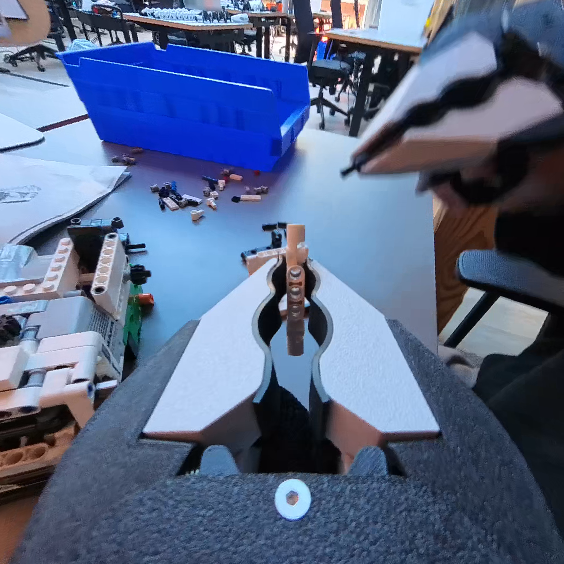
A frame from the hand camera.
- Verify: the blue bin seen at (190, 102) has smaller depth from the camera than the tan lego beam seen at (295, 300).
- No.
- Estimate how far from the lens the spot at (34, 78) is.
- Approx. 3441 mm.
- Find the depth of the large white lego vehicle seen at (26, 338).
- Approx. 135 mm.
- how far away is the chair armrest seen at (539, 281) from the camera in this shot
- Approx. 350 mm.
